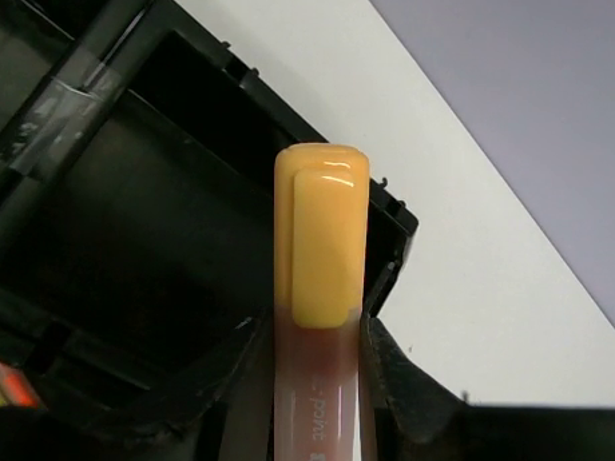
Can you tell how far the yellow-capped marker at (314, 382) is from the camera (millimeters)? 144
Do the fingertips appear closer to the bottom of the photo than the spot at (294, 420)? no
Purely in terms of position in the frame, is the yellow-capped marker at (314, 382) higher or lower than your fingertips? lower
